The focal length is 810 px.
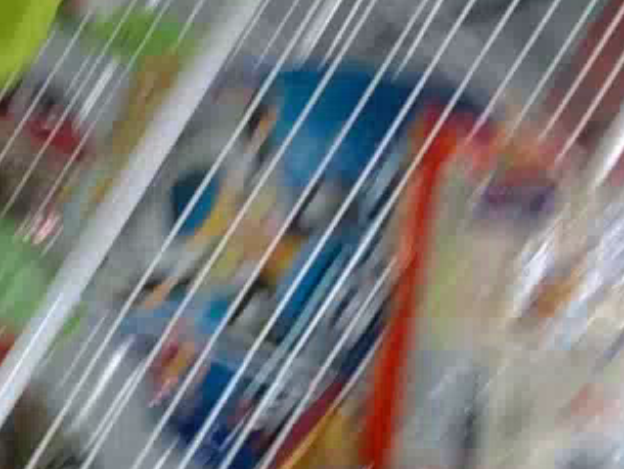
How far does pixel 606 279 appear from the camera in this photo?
1.122ft

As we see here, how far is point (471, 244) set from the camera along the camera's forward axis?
359 millimetres

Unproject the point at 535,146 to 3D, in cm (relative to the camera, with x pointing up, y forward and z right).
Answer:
(4.0, 37.6, 9.8)

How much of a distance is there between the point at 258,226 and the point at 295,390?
0.096m

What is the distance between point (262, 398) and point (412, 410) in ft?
0.353

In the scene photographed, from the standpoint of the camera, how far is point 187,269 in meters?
0.487

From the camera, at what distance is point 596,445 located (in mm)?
352

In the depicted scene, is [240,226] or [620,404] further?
[240,226]

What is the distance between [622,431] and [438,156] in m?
0.131

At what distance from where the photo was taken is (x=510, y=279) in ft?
1.159

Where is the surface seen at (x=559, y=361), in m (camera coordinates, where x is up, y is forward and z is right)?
(-0.050, 0.351, 0.098)

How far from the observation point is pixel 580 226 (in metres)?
0.344

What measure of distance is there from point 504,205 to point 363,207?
0.381ft

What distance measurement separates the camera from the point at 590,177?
0.347 metres

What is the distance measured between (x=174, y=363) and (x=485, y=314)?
0.198 metres

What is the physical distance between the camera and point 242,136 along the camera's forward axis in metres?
0.499

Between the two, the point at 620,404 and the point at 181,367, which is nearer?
the point at 620,404

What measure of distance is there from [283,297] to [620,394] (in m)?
0.185

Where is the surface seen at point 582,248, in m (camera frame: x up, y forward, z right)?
(-0.005, 0.343, 0.106)

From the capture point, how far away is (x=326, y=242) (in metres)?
0.464
